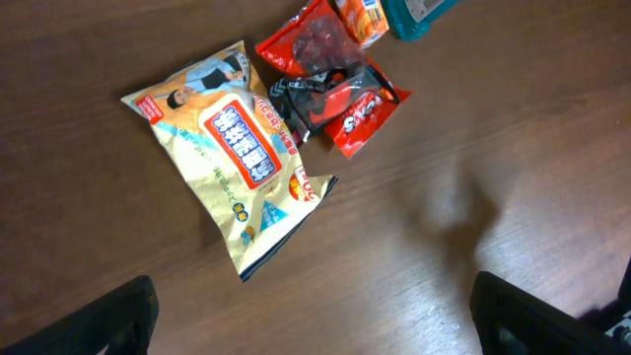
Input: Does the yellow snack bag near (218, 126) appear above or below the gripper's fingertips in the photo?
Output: The yellow snack bag near (218, 126) appears above the gripper's fingertips in the photo.
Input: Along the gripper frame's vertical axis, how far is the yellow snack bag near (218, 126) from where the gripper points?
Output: Move 0.022 m down.
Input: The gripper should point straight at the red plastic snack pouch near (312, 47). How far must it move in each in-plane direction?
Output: Just 0.005 m left and 0.046 m up.
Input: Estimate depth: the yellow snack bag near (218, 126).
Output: Roughly 0.319 m from the viewpoint.
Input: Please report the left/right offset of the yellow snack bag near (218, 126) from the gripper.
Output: It's 0.097 m left.
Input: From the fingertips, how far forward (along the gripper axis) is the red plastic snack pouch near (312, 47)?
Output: About 0.304 m, forward only.
